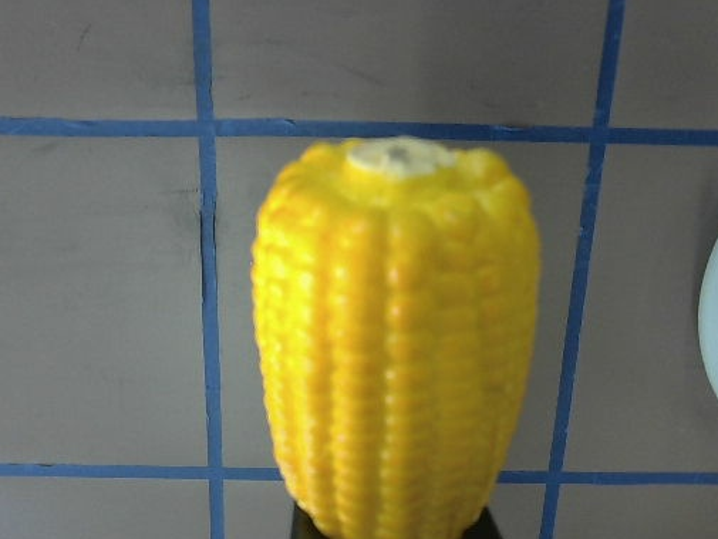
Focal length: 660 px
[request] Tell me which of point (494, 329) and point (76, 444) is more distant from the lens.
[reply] Point (76, 444)
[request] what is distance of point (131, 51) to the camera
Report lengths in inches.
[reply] 15.2 inches
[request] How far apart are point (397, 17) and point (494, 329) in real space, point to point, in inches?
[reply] 12.5 inches
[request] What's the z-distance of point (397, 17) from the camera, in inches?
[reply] 15.3 inches
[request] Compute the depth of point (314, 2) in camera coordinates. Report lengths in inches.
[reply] 15.2 inches
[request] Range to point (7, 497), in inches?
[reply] 18.0 inches
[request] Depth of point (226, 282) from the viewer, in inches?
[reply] 16.7 inches
